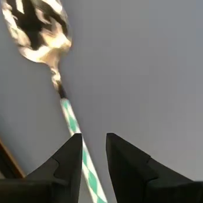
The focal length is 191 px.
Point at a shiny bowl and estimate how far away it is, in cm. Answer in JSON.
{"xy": [37, 29], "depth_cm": 11.9}
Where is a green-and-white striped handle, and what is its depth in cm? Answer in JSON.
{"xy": [73, 124], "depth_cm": 14.5}
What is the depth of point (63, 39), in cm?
12.3
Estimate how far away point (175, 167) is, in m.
0.160
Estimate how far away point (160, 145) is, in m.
0.152
